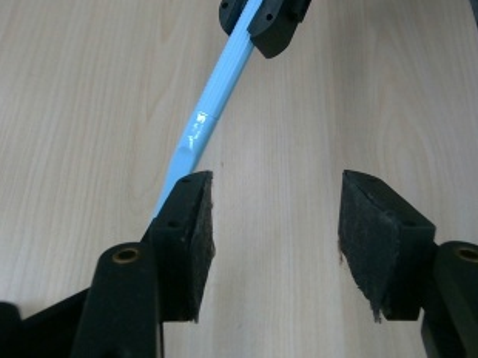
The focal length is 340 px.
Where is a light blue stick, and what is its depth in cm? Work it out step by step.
Pixel: (236, 51)
Opposite edges: (201, 98), (223, 109)
Size in pixels = sqrt((223 - 201)^2 + (109 - 98)^2) = 25 px
Physical size ≈ 1.1 cm
Distance from the camera = focal length * physical size / size in pixels = 340 * 1.1 / 25 = 15.0 cm
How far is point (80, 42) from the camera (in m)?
0.351
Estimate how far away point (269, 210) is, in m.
0.231
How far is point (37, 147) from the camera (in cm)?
31.4
